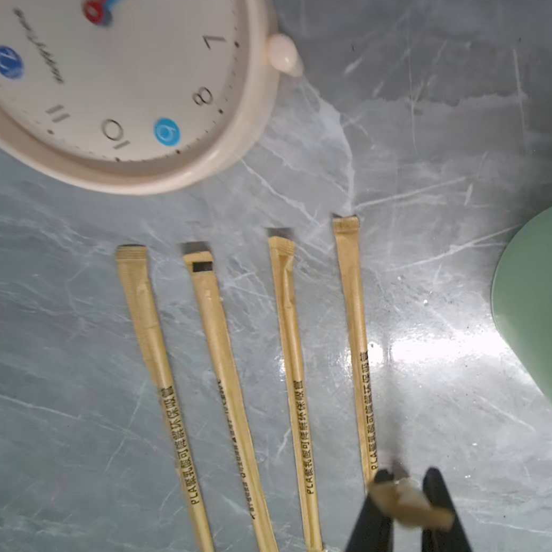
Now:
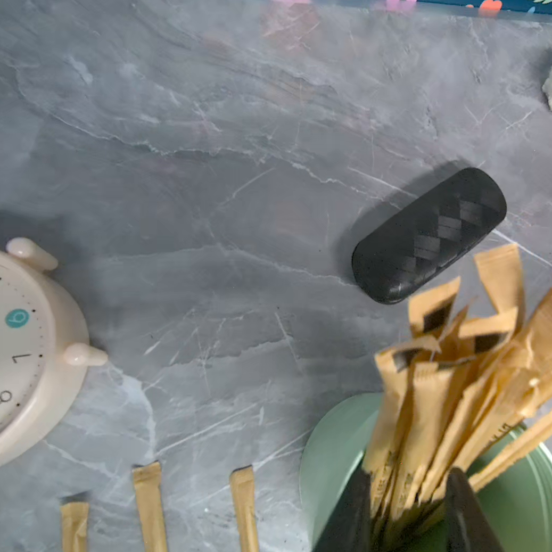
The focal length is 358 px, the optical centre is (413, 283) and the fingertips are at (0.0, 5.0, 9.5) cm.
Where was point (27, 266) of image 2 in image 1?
out of view
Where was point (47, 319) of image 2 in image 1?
out of view
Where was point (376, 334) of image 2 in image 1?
out of view
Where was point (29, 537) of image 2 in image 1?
[242, 257]
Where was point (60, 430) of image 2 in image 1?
[257, 152]
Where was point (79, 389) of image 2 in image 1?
[273, 104]
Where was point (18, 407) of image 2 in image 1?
[222, 115]
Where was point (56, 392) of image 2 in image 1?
[259, 103]
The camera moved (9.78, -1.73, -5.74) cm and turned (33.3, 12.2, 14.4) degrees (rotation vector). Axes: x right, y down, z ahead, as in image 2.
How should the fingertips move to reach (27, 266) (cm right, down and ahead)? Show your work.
In image 1: out of view, so can't triangulate
Estimated depth ~ 20.7 cm
Right of the camera = (x - centre x) * depth / focal length = (27 - 413) * 20.7 / 358 = -22.3 cm
Down from the camera = (y - centre y) * depth / focal length = (266 - 283) * 20.7 / 358 = -1.0 cm
From the fingertips = (right, down, depth) - fingertips = (-22.3, -1.0, 20.7) - (0.0, 5.0, 9.5) = (-22.3, -6.0, 11.2) cm
Between the fingers? no
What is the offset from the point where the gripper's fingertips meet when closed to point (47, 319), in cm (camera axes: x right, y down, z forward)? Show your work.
In image 1: out of view, so can't triangulate
Estimated depth ~ 20.3 cm
Right of the camera = (x - centre x) * depth / focal length = (47 - 413) * 20.3 / 358 = -20.8 cm
Down from the camera = (y - centre y) * depth / focal length = (319 - 283) * 20.3 / 358 = 2.0 cm
From the fingertips = (right, down, depth) - fingertips = (-20.8, 2.0, 20.3) - (0.0, 5.0, 9.5) = (-20.8, -3.0, 10.8) cm
Between the fingers? no
